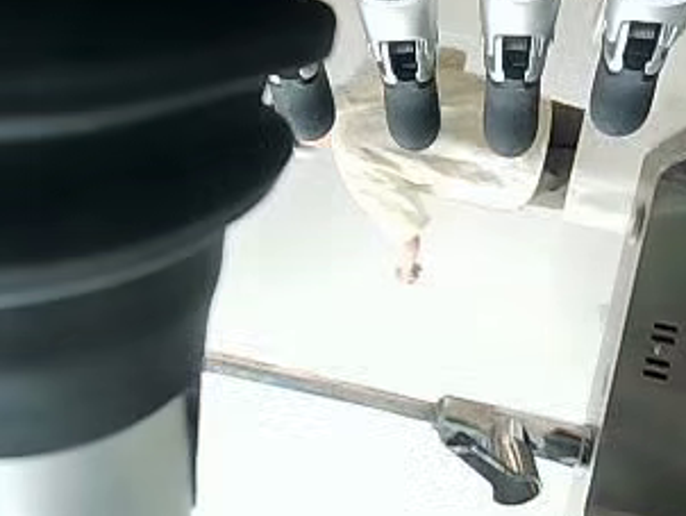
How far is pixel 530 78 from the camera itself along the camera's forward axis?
16.8 centimetres

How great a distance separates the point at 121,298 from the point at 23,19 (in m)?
0.023

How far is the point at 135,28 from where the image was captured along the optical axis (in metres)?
0.054

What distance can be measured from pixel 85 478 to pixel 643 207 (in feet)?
1.933

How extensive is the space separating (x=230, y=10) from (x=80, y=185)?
0.72 inches

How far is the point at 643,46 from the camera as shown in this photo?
0.148 m

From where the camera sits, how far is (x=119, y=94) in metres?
0.055

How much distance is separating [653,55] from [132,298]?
13.3 cm

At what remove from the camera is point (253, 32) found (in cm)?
6.2

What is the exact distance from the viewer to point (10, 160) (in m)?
0.054

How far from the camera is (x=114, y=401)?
67 mm

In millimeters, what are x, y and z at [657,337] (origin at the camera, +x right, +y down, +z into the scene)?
(258, 66, 561)

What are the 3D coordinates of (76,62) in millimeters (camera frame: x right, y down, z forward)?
(-19, -14, 53)

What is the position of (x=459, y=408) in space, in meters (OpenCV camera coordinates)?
(0.103, 0.131, 0.621)

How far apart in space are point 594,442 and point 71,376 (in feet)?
1.903

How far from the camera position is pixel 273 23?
0.064 meters

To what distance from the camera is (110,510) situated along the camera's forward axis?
7.3 cm
